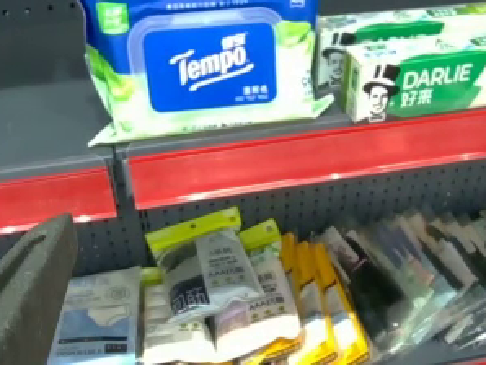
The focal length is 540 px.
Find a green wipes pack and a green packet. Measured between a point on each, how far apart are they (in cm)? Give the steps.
Green wipes pack: at (198, 52), depth ≈ 38.8 cm
Green packet: at (419, 77), depth ≈ 41.2 cm
Gap in the image plane ≈ 16.9 cm
Depth gap = 41.2 − 38.8 = 2.4 cm
Total distance = √(gap in the image plane² + depth gap²) = √(16.9² + 2.4²) = 17.1 cm
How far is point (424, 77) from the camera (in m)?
0.413
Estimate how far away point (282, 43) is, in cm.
39.5
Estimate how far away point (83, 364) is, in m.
0.732
